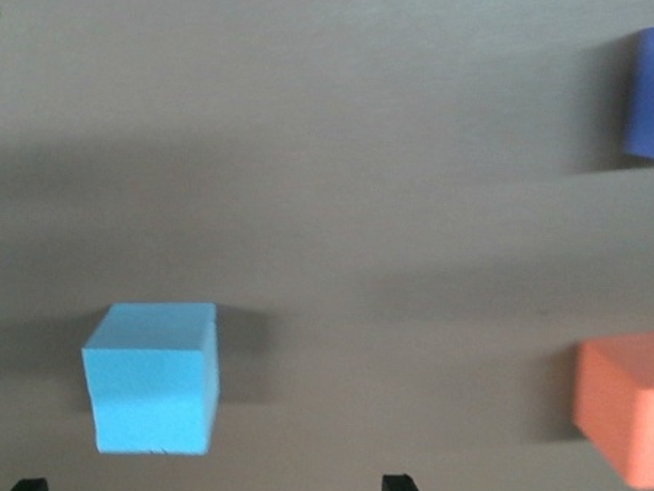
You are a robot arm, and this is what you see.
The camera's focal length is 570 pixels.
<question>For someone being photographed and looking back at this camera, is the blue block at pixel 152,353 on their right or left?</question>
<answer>right</answer>
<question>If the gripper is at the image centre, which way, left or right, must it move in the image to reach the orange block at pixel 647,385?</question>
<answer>right</answer>
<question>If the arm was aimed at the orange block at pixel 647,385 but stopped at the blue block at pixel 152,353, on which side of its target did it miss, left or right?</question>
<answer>left</answer>
